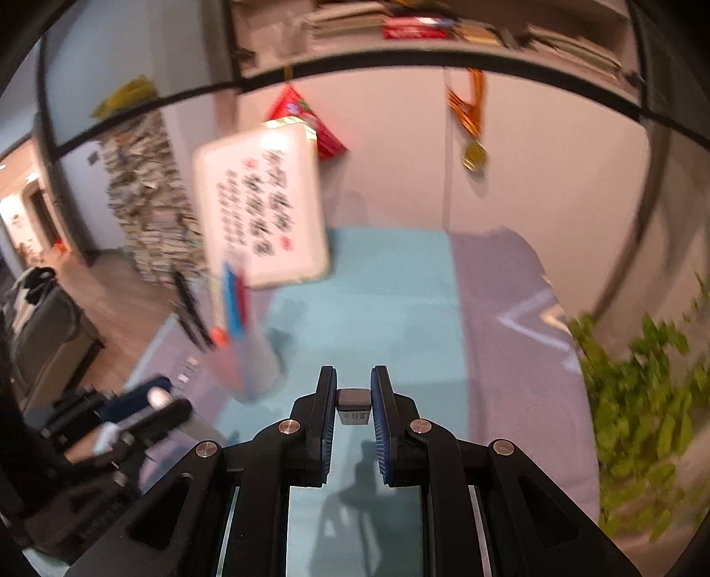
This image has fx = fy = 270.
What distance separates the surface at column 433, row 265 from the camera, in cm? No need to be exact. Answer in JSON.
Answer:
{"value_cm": 40}
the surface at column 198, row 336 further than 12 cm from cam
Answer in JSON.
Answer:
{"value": true}
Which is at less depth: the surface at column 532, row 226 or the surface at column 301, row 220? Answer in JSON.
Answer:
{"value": "surface at column 301, row 220"}
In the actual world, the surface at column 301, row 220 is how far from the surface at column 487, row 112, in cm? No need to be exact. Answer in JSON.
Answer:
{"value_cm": 45}
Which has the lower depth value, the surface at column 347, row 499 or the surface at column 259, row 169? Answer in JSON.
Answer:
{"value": "surface at column 347, row 499"}
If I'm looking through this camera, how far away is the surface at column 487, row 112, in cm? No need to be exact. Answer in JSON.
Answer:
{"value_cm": 41}
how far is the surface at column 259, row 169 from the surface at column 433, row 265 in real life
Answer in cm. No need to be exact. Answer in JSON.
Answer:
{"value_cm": 30}
